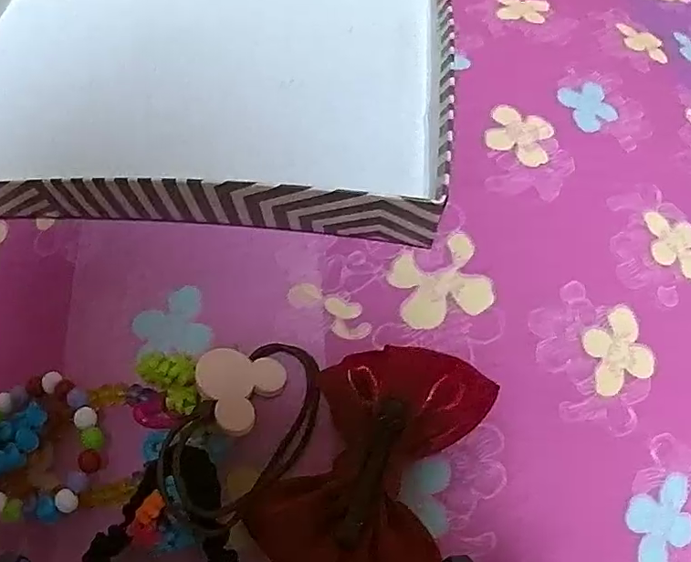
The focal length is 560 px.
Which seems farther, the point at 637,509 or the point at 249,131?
the point at 249,131

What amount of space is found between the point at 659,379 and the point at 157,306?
0.228m

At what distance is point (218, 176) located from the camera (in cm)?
26.8

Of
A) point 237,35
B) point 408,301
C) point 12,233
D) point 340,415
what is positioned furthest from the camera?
point 237,35

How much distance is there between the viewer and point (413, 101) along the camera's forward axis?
0.290m

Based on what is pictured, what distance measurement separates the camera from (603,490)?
203 millimetres

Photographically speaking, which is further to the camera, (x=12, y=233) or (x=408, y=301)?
(x=12, y=233)

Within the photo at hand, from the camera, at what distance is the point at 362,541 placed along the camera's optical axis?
0.589 ft

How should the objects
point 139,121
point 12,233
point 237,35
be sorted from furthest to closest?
point 237,35, point 139,121, point 12,233

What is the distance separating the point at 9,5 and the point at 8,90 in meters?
0.122

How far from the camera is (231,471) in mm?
205

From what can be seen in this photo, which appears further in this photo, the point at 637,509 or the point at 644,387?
the point at 644,387

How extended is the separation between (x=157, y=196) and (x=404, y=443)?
0.145 m

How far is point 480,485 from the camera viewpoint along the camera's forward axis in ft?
0.668

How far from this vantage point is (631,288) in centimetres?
24.5

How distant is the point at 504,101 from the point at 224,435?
229 millimetres

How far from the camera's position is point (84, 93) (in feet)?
0.991

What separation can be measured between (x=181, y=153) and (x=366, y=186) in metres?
0.095

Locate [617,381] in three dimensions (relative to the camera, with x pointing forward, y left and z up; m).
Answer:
(0.224, -0.120, -0.036)

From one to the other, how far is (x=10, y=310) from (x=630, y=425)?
0.291 metres

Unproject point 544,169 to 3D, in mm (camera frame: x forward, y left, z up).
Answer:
(274, -103, 60)

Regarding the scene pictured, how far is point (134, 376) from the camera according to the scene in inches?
8.78

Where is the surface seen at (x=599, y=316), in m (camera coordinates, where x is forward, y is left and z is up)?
(0.238, -0.115, -0.010)
